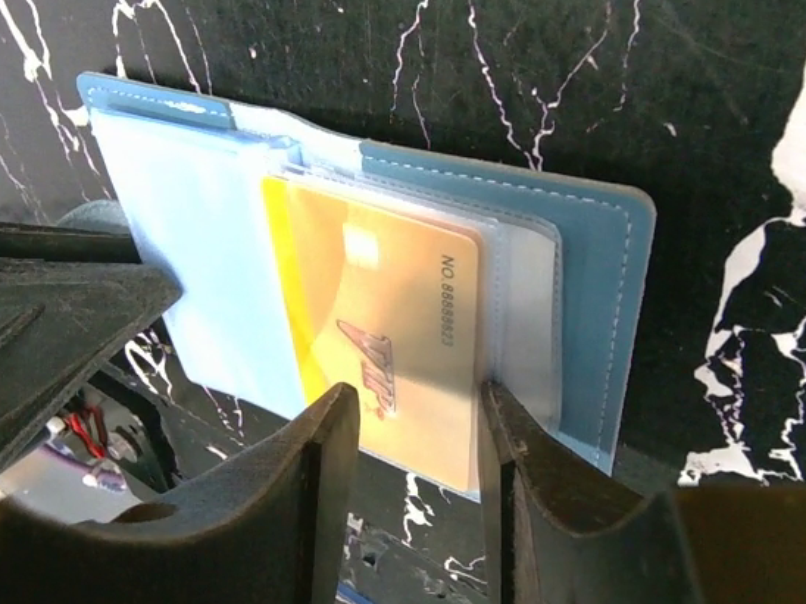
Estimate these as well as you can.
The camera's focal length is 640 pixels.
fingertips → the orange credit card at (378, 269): 3.1 cm
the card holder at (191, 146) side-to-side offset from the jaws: 5.3 cm to the left
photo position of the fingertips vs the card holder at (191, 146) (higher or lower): lower
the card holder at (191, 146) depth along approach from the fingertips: 4.9 cm
